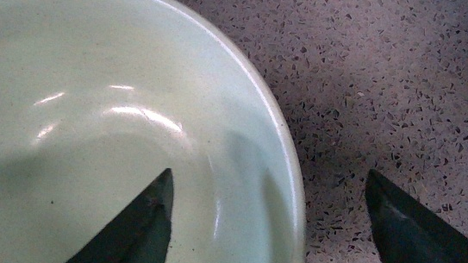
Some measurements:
how far from the green bowl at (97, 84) are the gripper tips right now
I need it in cm. Number only. 7.3
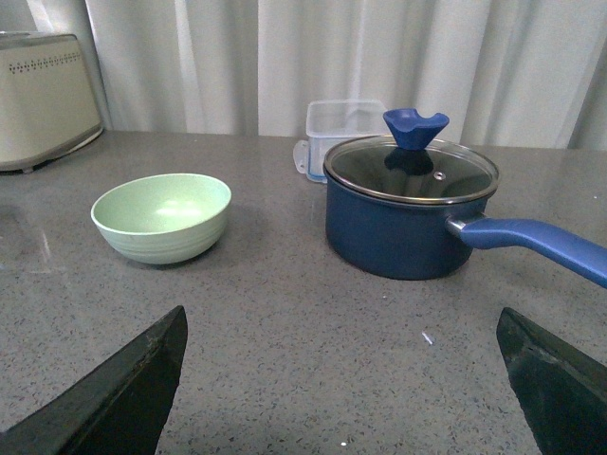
how far from the green bowl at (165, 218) are the gripper tips right now
I need it in cm. Number only. 37.6
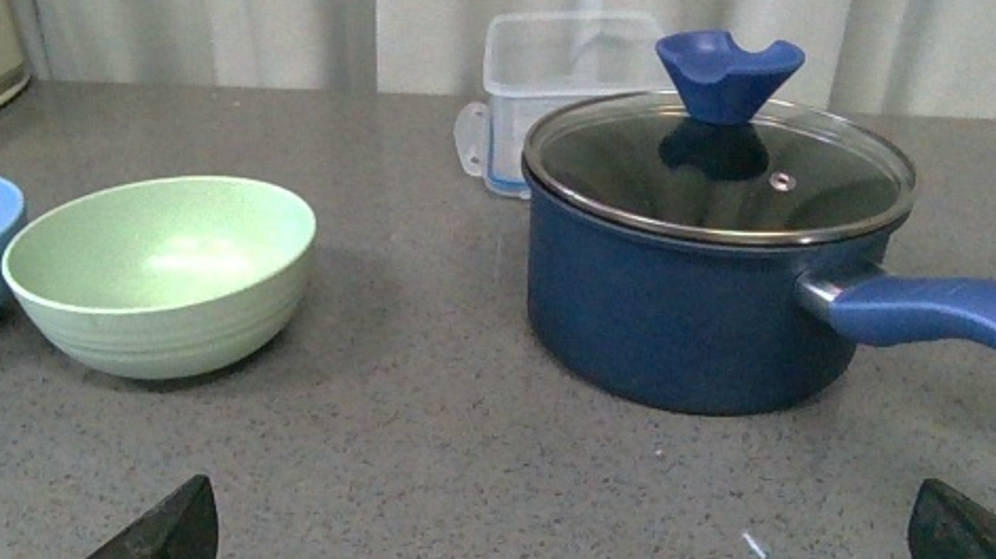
how far from the green bowl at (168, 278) are the gripper tips right now
I need it in cm. Number only. 37.7
